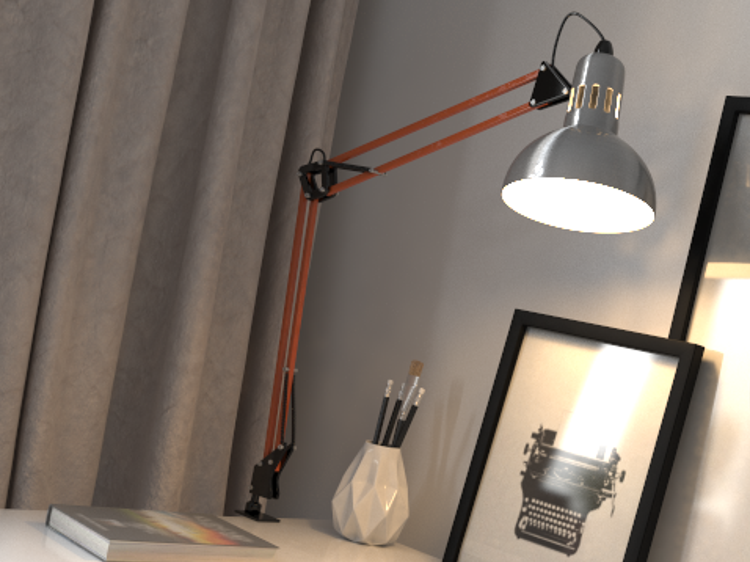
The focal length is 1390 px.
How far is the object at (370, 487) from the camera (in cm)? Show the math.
Edges: (370, 442), (370, 545)
Real size ≈ 13.3 cm
Size in the image = 545 - 442 = 103 px
Distance = focal length * real size / size in the image = 1390 * 13.3 / 103 = 179.5 cm
